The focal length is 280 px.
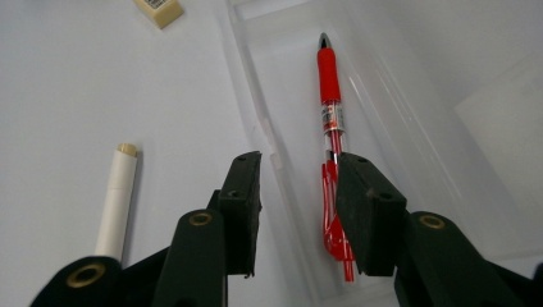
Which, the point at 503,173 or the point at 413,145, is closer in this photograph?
the point at 503,173

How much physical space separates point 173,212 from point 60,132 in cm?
10.2

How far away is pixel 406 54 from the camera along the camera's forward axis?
0.578 ft

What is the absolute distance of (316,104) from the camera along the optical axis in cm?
16.9

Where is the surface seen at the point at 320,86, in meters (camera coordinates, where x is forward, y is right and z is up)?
(0.162, 0.029, 0.039)

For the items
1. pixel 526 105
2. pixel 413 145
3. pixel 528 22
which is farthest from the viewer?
pixel 528 22

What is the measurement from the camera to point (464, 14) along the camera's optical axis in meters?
0.18

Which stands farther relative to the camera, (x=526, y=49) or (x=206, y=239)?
(x=526, y=49)

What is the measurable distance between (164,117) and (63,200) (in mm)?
76

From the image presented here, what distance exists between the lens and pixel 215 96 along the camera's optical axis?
18.0 cm

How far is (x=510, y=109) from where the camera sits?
0.333 feet

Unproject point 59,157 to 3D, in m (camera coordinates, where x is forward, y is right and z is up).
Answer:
(0.175, -0.134, -0.003)

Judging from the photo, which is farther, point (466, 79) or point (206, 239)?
point (466, 79)

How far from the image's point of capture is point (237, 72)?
18.5 cm

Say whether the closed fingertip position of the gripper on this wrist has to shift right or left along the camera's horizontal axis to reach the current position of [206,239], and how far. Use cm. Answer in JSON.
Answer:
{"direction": "left", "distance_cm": 2.3}

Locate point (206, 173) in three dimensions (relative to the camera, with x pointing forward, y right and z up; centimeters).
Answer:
(16.0, -3.7, -1.1)

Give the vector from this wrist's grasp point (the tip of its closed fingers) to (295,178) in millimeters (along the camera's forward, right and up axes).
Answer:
(40, 4, -7)

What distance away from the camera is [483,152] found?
0.367 feet

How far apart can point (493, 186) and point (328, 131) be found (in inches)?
3.42

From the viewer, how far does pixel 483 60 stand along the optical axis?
168mm

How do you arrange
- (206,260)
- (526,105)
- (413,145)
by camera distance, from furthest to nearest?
(413,145)
(526,105)
(206,260)

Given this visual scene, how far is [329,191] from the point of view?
0.14 m

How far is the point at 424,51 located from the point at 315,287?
155mm

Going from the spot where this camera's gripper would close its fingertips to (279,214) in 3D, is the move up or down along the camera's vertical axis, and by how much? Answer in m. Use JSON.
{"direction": "down", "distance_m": 0.025}

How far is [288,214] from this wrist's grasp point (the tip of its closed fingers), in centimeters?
4.1

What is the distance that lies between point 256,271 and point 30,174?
0.508ft

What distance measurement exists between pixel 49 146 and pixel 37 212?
4.4 cm
